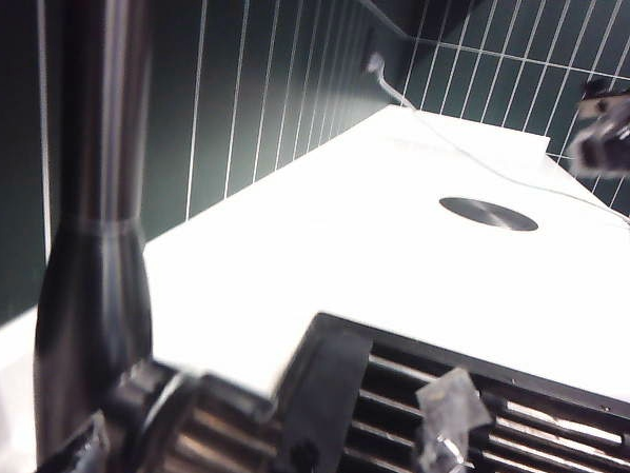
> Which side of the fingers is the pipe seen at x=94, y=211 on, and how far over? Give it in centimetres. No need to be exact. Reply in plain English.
The lateral shift required before the jaws line up with the pipe seen at x=94, y=211 is 6 cm left.
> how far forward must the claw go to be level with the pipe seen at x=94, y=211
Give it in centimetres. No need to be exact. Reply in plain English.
The forward offset of the pipe seen at x=94, y=211 from the gripper's fingertips along the gripper's axis is 7 cm.
